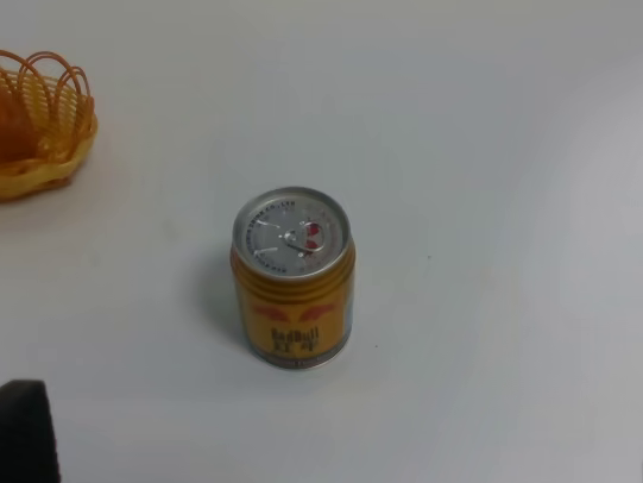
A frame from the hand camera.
Ranking the basket at (33, 170) and the spot at (592, 411) by distance from the camera, which comes out farther? Answer: basket at (33, 170)
Compare the depth of the spot at (58, 248) and the spot at (319, 394). Which is farther? Answer: spot at (58, 248)
Are the camera and the spot at (455, 328) separated by more than 0.8 m? (yes/no) Answer: no
What's the depth of the spot at (146, 85) in this frame? Measure in m. Number only. Answer: 0.557
In this image, which is closer: the spot at (581, 171) or the spot at (315, 374)? Answer: spot at (315, 374)
need distance the spot at (592, 411) to the basket at (33, 170)
Measure in m. Number only. Answer: 0.359
